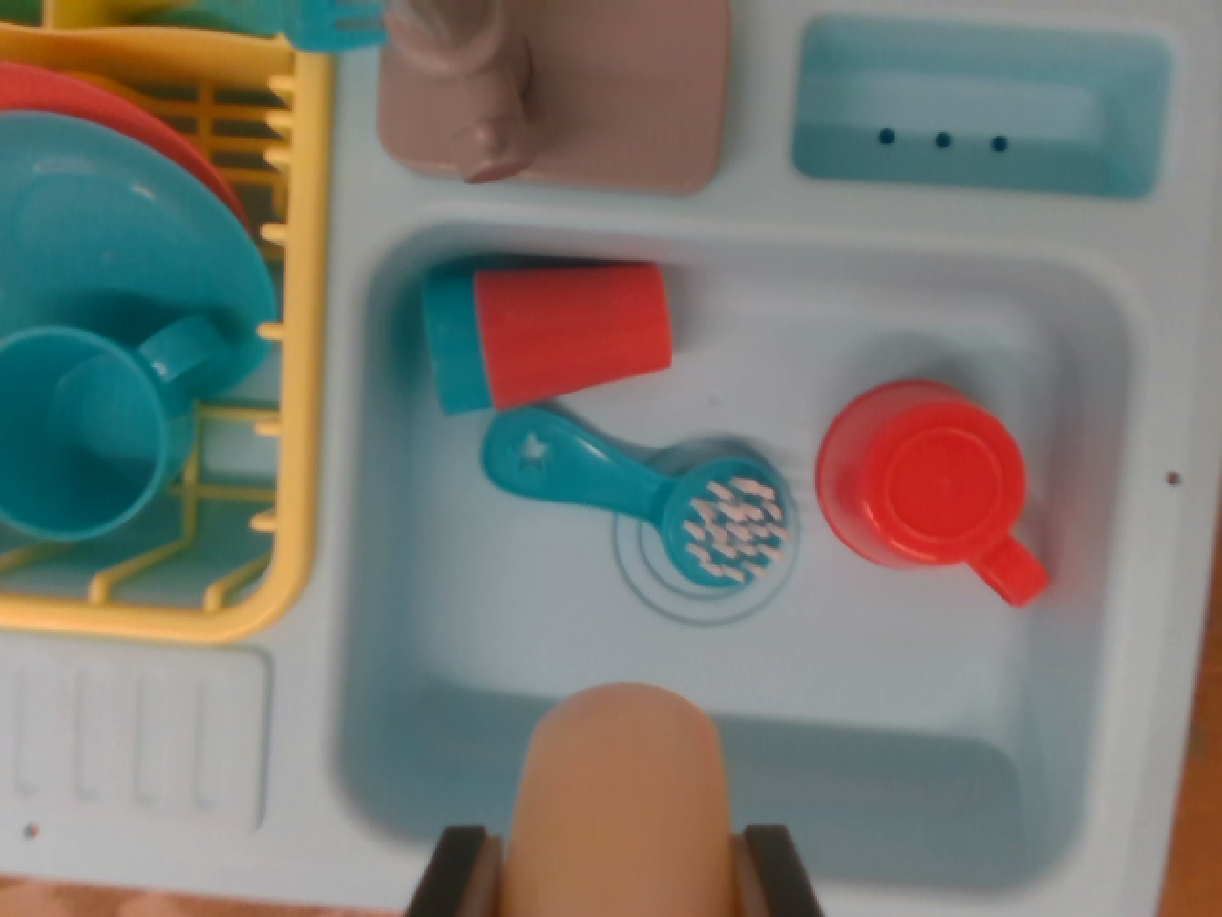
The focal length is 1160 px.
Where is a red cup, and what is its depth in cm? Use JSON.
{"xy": [919, 472], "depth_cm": 32.0}
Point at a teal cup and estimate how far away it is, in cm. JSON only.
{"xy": [96, 409], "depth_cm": 35.5}
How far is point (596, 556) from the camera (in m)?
0.368
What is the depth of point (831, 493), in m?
0.350
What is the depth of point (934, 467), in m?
0.320
